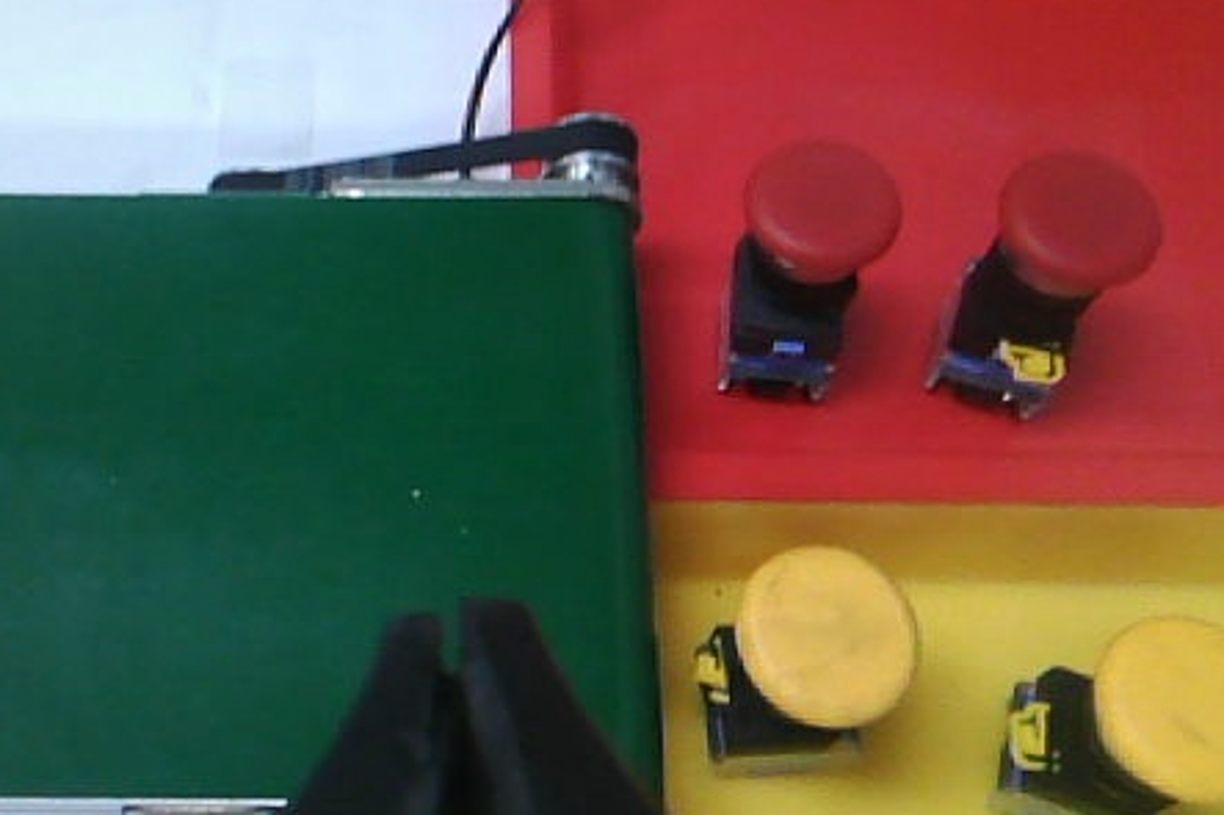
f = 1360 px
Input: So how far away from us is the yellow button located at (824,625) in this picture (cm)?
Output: About 28.6 centimetres.
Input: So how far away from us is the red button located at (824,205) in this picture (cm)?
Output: About 33.4 centimetres.
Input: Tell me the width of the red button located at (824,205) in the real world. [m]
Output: About 0.037 metres.
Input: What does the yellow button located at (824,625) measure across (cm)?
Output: About 3.6 centimetres.
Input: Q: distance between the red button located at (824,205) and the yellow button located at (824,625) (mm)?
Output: About 105 millimetres.
